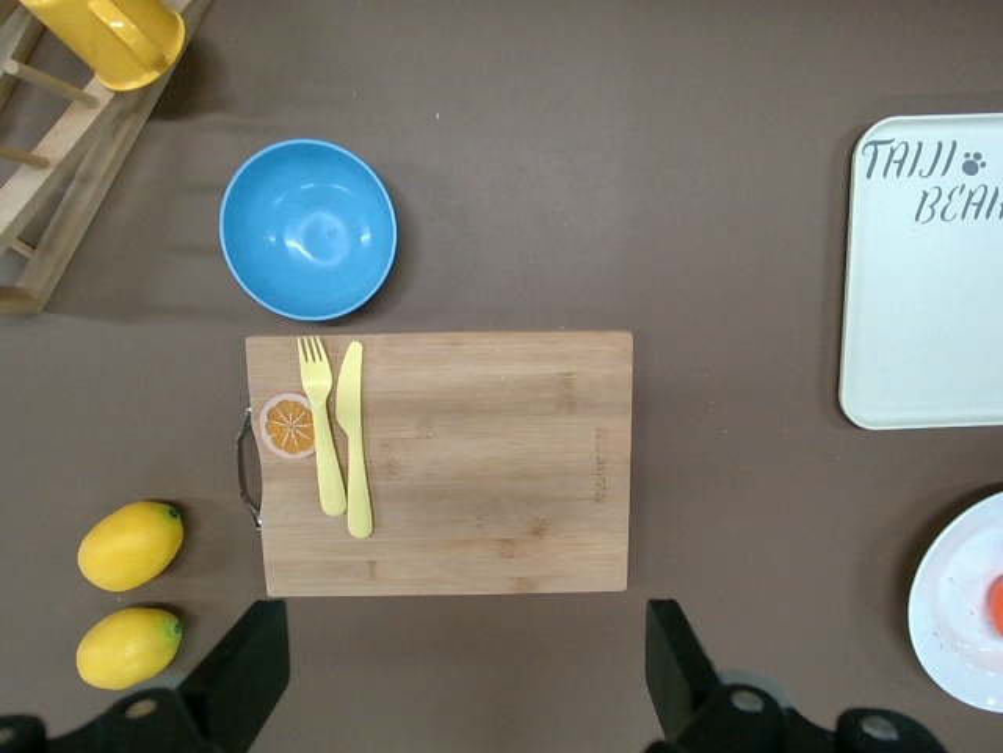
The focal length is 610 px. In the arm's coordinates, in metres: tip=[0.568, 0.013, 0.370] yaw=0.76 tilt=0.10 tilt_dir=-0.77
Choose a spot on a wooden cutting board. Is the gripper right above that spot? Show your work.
Wooden cutting board: at (499, 430)
Spot straight below the gripper: (492, 373)
Error right in the picture: about 0.004 m
Error up in the picture: about -0.049 m
Picture right, in the arm's axes = (cos(yaw), sin(yaw)) = (cos(0.76), sin(0.76)) = (0.725, 0.689)
Picture up, in the arm's axes = (-sin(yaw), cos(yaw)) = (-0.689, 0.725)
Move = error right * picture right + error up * picture up = 0.004 * (0.725, 0.689) + (-0.049) * (-0.689, 0.725) = (0.037, -0.033) m
Target = tip + move = (0.568, 0.013) + (0.037, -0.033) = (0.605, -0.020) m
Length of the move = sqrt(0.037^2 + (-0.033)^2) = 0.050 m
Lined up (within 0.02 m)? 0.050 >= 0.02, so no
